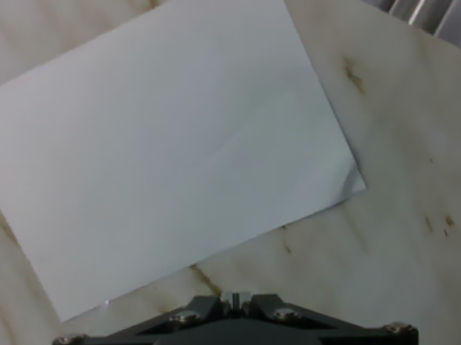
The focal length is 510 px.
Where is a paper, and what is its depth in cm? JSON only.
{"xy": [156, 148], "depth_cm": 43.6}
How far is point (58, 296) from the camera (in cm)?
46.6
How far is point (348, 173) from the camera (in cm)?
43.0
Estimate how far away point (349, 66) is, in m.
0.416
